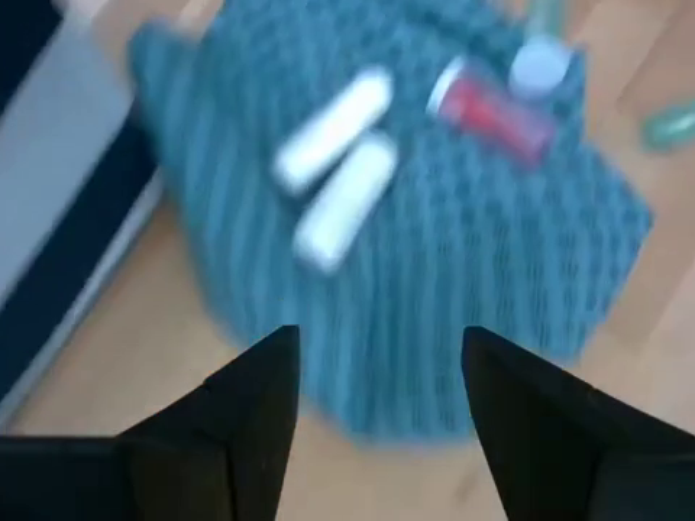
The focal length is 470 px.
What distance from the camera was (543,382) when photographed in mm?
77

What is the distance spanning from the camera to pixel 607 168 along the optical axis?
26.1 centimetres

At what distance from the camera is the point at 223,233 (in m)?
0.241

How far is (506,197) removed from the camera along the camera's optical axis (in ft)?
0.859

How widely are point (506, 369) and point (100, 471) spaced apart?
0.224 feet

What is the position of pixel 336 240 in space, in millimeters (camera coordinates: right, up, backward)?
(-6, 11, -253)

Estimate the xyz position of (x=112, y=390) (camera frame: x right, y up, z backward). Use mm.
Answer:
(-150, -82, -292)

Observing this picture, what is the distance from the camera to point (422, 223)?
27.8 centimetres

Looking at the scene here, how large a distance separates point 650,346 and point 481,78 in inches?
8.13

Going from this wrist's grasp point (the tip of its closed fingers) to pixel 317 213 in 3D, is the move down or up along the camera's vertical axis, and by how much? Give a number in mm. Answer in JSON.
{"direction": "up", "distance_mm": 46}

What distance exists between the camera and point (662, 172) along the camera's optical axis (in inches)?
12.87

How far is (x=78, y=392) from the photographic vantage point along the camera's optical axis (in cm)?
29.0

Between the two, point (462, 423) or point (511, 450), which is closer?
point (511, 450)

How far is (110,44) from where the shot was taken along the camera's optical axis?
0.317m

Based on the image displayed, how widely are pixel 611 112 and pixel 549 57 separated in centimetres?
9.3

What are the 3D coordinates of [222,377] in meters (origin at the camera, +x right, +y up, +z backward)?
(-0.021, -0.019, -0.076)

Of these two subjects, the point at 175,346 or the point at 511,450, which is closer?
the point at 511,450

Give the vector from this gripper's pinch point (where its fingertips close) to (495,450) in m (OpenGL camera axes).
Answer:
(0.021, -0.016, 0.021)

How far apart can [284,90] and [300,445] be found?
0.726ft

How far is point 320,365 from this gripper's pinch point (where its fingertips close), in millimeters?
150

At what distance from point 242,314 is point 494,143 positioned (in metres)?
0.168

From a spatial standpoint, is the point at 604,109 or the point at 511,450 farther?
the point at 604,109

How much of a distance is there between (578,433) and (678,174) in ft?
1.112

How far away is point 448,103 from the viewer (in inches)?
10.84

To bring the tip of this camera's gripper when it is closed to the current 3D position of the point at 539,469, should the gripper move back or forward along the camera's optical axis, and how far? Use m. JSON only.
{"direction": "back", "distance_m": 0.036}
